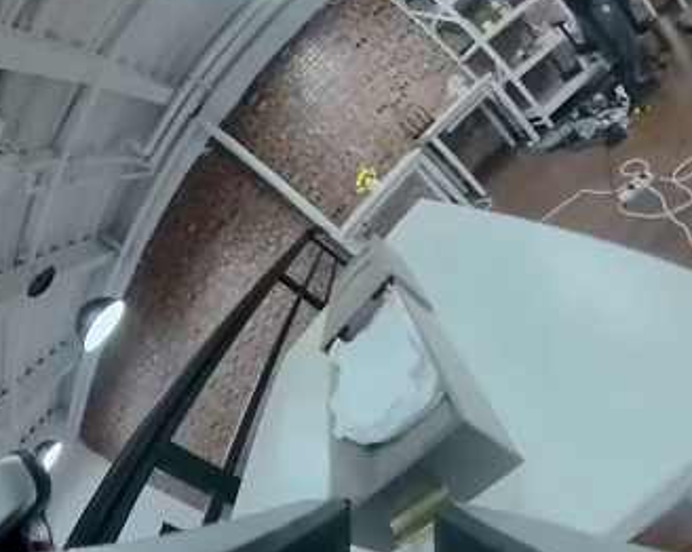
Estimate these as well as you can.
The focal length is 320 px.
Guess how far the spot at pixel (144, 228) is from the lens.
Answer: 10.1 ft
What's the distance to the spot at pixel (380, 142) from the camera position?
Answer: 9.8 ft
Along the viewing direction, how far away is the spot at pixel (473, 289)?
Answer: 1.0 ft
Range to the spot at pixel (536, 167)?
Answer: 6.9 ft
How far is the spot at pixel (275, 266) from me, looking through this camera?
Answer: 6.1 ft
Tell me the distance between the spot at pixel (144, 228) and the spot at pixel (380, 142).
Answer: 8.1 ft
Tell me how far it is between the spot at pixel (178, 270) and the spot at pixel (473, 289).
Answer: 11.5 ft
